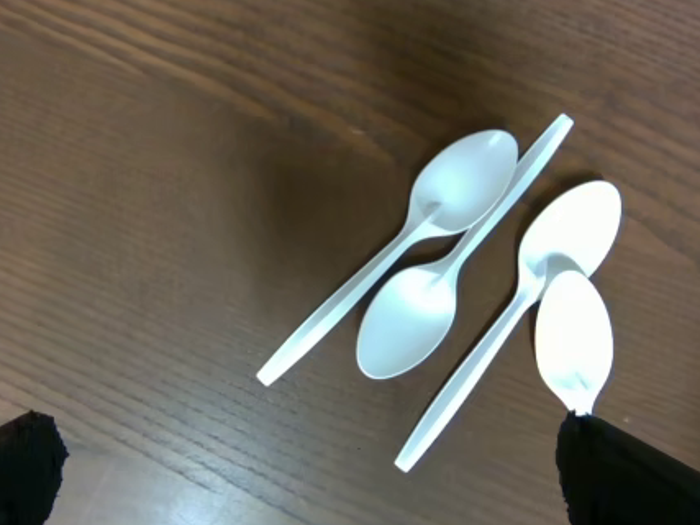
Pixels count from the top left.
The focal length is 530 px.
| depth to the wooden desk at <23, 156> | 10.0 in. |
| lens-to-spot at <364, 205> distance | 10.6 in. |
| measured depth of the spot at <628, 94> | 11.4 in. |
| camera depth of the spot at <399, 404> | 10.3 in. |
